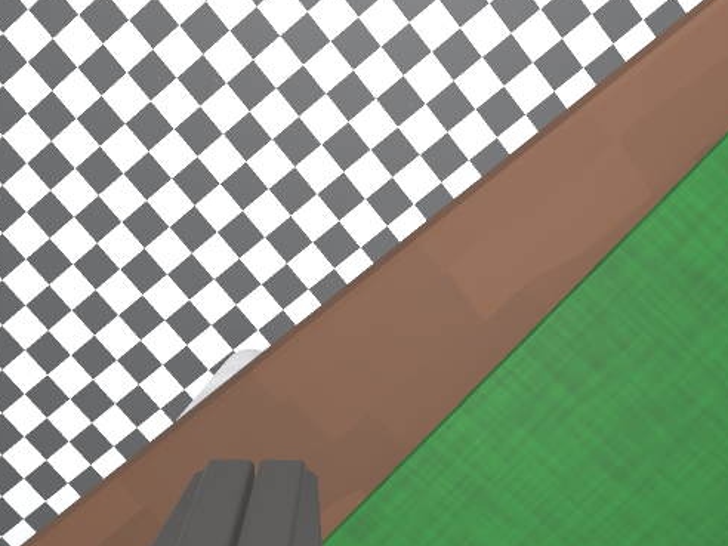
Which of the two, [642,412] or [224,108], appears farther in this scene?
[224,108]

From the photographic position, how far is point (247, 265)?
0.87 m

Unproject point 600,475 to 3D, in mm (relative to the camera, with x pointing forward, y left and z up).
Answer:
(182, -72, -62)

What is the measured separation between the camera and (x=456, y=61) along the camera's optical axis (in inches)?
32.02

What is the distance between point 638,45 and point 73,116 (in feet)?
2.54

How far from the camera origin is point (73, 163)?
85.1 centimetres

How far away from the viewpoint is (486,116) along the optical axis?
823 mm

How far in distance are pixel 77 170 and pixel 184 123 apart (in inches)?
6.56

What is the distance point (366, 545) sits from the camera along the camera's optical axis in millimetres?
188

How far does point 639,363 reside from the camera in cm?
17.7

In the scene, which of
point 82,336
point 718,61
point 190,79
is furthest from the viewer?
point 82,336

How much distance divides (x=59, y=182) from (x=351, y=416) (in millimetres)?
812

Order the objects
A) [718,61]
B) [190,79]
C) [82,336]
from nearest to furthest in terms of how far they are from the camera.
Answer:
[718,61] → [190,79] → [82,336]

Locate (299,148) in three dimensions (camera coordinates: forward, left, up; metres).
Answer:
(0.838, 0.089, 0.172)

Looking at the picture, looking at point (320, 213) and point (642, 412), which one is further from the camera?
point (320, 213)

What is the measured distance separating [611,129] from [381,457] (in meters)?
0.12

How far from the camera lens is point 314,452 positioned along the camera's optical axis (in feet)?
0.61

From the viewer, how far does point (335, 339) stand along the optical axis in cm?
18.1

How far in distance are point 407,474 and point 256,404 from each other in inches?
2.00

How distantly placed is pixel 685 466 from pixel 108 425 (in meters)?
0.89

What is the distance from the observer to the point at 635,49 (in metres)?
0.80

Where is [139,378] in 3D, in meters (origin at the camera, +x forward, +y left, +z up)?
(0.898, 0.332, -0.156)
